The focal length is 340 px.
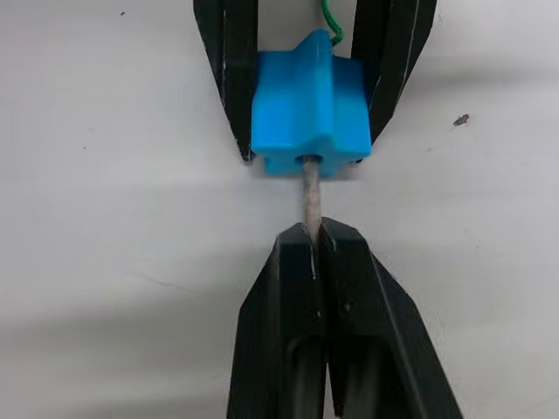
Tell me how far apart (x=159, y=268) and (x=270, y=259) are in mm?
41

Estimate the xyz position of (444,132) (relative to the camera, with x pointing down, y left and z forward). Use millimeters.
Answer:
(-27, -59, 121)

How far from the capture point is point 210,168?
4.31 inches

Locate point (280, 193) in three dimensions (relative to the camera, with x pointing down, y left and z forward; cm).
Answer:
(-0.4, 0.0, 10.8)

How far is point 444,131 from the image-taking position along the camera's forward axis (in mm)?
121

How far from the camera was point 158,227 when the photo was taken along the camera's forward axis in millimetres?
104

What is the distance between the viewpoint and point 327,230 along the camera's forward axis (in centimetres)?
8.5

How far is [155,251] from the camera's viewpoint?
0.334 feet

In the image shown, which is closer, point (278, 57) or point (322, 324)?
point (322, 324)

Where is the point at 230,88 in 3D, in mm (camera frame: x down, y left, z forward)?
(-31, 13, 89)

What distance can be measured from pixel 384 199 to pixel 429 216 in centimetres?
1.6

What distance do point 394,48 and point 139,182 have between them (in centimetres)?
8.2

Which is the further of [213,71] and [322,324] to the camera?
[213,71]

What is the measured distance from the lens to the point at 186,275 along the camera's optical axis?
0.10 m

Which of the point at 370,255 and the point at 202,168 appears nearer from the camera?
the point at 370,255

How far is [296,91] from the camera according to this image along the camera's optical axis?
0.287 feet

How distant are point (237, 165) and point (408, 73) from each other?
5.6 centimetres

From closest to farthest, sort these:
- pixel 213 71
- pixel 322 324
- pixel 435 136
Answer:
1. pixel 322 324
2. pixel 213 71
3. pixel 435 136

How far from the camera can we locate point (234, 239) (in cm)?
10.4

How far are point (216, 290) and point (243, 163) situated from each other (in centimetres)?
4.0

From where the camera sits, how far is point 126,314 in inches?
3.77

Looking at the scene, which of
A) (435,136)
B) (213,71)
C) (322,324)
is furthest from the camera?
(435,136)
